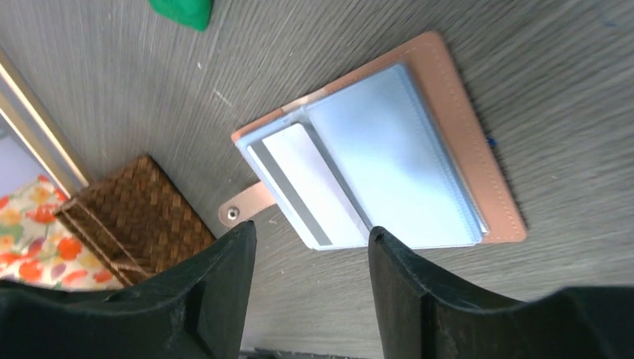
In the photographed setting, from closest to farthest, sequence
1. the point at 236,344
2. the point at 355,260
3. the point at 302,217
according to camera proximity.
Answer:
1. the point at 236,344
2. the point at 302,217
3. the point at 355,260

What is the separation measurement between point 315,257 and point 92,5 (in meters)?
0.256

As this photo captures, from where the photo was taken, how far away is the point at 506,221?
0.158 meters

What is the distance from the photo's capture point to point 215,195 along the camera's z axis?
0.333m

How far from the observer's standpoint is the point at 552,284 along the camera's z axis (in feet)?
0.556

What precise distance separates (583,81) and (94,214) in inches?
14.43

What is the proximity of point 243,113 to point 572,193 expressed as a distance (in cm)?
18.3

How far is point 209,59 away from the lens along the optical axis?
21.8 cm

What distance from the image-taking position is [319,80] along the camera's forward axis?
178mm

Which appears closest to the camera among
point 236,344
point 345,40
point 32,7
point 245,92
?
point 236,344

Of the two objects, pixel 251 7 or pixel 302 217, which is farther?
pixel 302 217

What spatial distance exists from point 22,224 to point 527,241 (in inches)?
27.77

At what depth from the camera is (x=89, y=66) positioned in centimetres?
32.2

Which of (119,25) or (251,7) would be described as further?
(119,25)

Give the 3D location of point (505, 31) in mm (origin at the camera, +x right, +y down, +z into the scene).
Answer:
(64, -50, 119)

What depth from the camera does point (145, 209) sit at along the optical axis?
0.353 meters

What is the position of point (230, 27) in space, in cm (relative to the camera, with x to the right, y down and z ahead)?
(-4.7, -8.2, 19.1)

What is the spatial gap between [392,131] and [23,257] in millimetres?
650

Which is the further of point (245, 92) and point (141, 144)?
point (141, 144)

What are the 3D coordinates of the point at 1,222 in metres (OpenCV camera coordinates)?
(-0.503, 0.069, 0.554)

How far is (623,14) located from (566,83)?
0.023 meters

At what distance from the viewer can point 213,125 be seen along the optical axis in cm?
26.1

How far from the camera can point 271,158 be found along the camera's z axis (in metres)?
0.219
